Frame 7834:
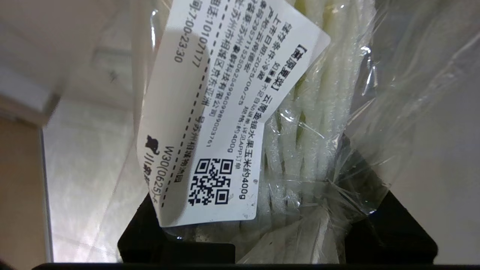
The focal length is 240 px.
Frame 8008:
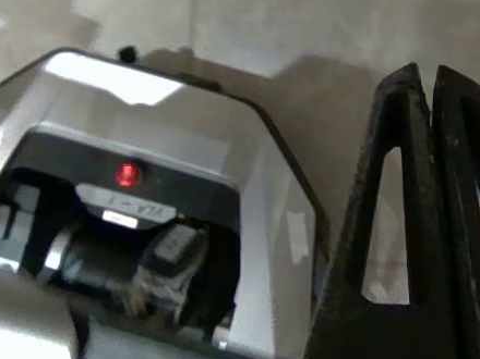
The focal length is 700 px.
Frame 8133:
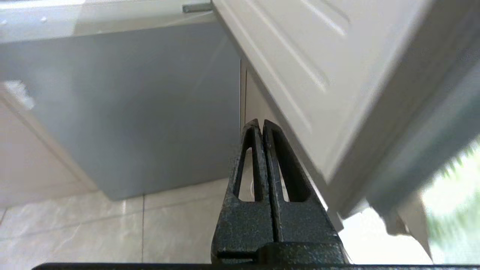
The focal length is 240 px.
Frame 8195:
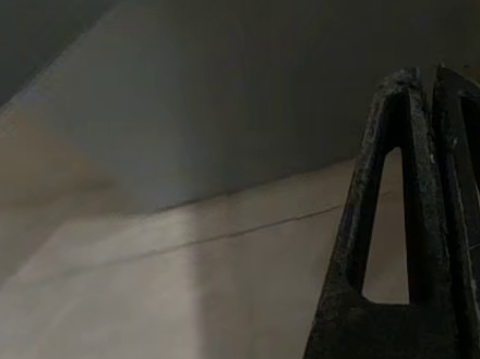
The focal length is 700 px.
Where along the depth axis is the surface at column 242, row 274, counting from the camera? 122 centimeters
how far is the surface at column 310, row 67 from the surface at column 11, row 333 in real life 73 centimeters
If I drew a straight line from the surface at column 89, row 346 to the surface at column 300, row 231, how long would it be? 40 centimeters
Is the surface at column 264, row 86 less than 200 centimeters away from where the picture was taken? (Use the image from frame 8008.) Yes
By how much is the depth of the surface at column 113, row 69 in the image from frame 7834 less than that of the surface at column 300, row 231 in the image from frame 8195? 39 centimeters
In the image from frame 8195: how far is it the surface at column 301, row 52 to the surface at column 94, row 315 63 centimeters
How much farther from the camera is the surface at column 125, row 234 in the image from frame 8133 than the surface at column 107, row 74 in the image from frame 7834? 14 centimeters
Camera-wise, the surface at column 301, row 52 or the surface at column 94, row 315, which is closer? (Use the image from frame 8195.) The surface at column 301, row 52
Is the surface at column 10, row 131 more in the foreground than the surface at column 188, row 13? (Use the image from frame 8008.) Yes
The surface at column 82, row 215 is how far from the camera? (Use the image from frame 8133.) 107 centimeters
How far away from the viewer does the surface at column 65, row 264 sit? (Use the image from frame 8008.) 90 centimeters
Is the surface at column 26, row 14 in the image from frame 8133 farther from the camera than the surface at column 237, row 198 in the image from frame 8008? No
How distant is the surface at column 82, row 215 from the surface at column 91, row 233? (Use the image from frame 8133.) 11 centimeters
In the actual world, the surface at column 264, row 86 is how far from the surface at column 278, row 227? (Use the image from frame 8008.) 30 centimeters
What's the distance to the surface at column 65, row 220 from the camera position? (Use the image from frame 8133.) 106 centimeters
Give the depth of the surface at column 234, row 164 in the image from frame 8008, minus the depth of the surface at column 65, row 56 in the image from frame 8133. 25 centimeters
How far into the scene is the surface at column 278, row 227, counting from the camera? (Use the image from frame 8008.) 82 centimeters
